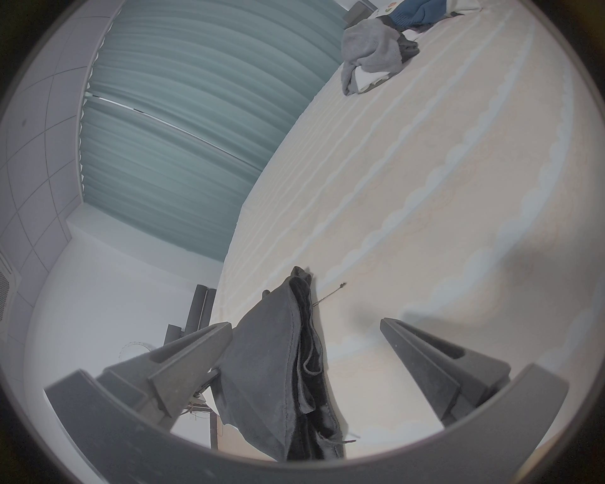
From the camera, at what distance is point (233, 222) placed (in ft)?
6.260

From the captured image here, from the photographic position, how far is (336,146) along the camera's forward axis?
290 mm

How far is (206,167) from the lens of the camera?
1.392m

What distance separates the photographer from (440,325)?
0.247ft

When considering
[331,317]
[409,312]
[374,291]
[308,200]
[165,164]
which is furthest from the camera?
[165,164]

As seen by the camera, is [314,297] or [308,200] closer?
[314,297]

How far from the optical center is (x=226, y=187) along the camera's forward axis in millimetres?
1576

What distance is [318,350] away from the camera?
14.3 centimetres

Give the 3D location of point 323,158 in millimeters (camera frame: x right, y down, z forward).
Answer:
(45, -174, 315)

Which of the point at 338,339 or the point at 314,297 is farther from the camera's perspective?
the point at 314,297

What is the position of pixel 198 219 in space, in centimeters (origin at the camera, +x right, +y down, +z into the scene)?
(-128.9, -28.6, 180.5)

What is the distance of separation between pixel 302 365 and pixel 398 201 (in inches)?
7.42

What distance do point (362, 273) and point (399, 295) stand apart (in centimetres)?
4.2

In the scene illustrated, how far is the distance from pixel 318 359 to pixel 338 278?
0.084m

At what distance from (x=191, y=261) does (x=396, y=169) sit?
2639 millimetres

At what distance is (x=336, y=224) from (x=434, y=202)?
115 mm

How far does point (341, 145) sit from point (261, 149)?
4.458ft

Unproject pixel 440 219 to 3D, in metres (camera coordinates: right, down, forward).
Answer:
(0.104, -0.017, 0.099)

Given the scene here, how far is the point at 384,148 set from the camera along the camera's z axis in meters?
0.176

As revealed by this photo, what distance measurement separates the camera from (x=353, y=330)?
0.127 m

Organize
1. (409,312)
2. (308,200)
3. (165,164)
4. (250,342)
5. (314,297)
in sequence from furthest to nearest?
(165,164)
(308,200)
(250,342)
(314,297)
(409,312)

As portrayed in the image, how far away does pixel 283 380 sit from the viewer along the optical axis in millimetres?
152

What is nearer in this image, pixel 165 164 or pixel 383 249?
pixel 383 249
